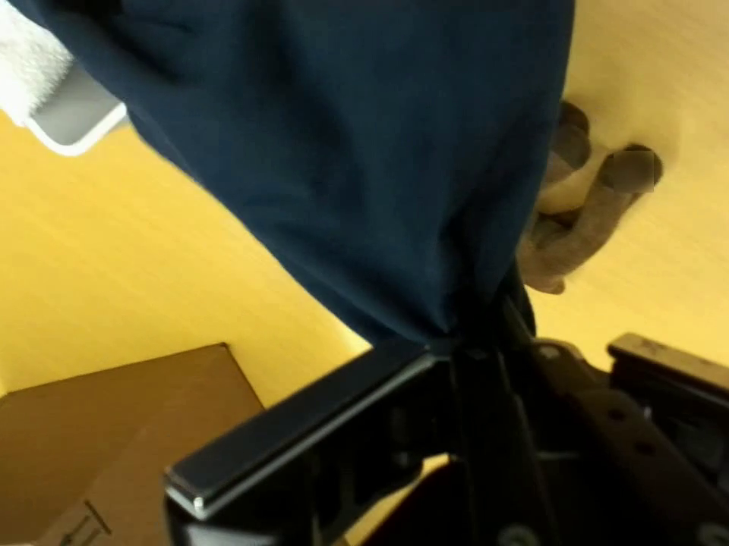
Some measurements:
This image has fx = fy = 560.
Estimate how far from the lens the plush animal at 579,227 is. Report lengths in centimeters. 39.0
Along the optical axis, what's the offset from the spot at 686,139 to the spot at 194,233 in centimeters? 20.6
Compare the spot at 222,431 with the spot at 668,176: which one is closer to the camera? spot at 668,176
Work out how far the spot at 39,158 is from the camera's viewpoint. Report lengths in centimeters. 60.9
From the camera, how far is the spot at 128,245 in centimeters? 62.2
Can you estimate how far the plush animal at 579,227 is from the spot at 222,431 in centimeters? 42.6
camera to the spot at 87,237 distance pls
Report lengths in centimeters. 64.0
